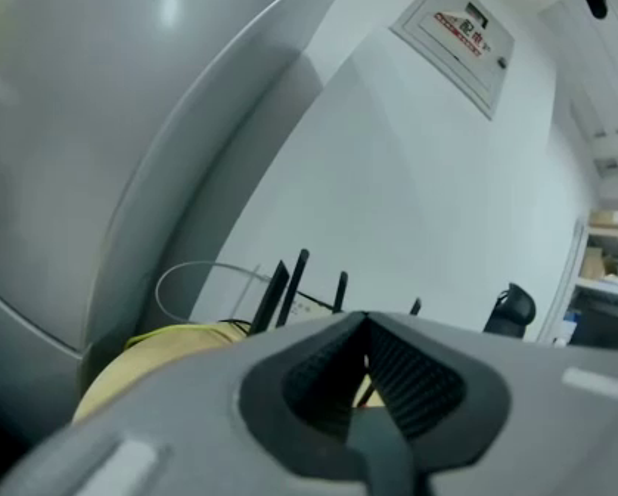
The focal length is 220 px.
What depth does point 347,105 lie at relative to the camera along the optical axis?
43.4cm

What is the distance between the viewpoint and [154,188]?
0.242m

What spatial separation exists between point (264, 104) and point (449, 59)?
1.882ft

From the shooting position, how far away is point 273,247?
1.597ft

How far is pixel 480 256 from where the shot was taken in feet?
1.819

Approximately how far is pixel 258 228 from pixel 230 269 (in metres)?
0.109

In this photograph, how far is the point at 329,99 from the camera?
16.90 inches

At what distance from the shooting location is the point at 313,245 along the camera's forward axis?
49.4cm

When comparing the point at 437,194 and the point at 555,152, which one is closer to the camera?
the point at 437,194

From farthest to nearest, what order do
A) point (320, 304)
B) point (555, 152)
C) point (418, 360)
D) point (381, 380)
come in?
point (555, 152)
point (320, 304)
point (381, 380)
point (418, 360)

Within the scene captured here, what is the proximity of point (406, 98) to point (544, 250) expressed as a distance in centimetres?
124.4

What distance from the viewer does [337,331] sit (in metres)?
0.093

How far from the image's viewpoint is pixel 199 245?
62.2 cm

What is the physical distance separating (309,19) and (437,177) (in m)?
0.479

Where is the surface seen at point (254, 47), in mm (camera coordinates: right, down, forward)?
(-80, -238, 208)

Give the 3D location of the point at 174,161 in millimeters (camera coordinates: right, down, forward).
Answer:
(-174, -101, 256)

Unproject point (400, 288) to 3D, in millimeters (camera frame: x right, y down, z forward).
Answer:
(228, 110, 540)

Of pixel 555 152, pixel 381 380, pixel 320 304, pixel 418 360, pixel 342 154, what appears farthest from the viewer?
pixel 555 152

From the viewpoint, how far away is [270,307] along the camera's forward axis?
0.168 metres

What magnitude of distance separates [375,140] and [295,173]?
0.201 m

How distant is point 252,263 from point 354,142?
350 mm

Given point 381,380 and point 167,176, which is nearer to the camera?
point 381,380
